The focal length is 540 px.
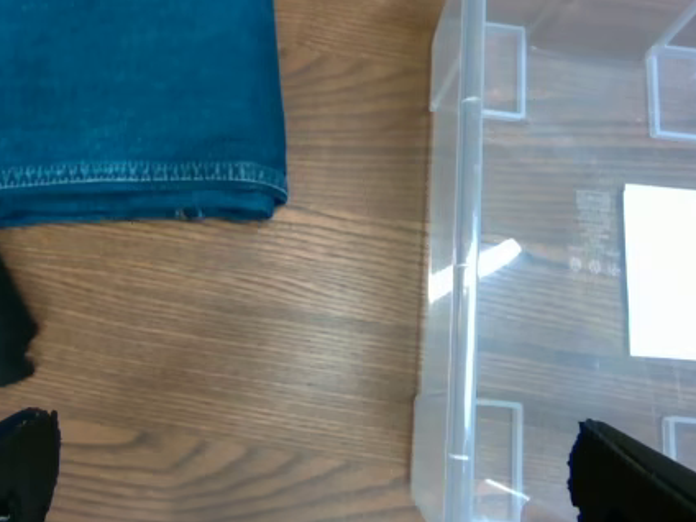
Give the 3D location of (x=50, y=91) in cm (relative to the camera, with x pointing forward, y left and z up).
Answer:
(30.4, 17.8, 10.2)

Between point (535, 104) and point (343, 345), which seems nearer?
point (343, 345)

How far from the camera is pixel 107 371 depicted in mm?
334

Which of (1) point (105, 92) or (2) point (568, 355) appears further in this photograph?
(2) point (568, 355)

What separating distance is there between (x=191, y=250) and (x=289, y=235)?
6.8 cm

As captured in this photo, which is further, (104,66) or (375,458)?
(375,458)

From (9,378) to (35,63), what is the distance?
0.631 feet

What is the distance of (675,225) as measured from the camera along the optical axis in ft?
1.31

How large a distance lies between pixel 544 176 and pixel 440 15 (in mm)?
140

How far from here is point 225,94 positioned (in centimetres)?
32.3

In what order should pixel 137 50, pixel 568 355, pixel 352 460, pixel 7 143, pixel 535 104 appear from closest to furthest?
pixel 7 143 < pixel 137 50 < pixel 352 460 < pixel 568 355 < pixel 535 104

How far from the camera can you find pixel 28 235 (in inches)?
13.51

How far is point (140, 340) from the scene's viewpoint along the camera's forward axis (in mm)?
340

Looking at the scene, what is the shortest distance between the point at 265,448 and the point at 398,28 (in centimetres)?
31.9

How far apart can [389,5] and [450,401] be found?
314 mm

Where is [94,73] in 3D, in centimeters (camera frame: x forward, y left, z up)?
(31.0, 15.4, 11.4)

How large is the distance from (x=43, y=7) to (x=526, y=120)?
0.34 metres

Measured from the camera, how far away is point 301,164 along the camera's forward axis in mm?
377

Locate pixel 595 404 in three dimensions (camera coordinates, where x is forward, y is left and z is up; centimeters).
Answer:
(36.9, -16.5, -9.6)

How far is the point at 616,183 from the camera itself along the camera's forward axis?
1.315 ft

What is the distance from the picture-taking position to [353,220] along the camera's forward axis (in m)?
0.37

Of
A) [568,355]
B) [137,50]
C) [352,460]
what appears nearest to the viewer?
[137,50]

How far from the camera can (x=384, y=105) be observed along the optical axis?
394 millimetres
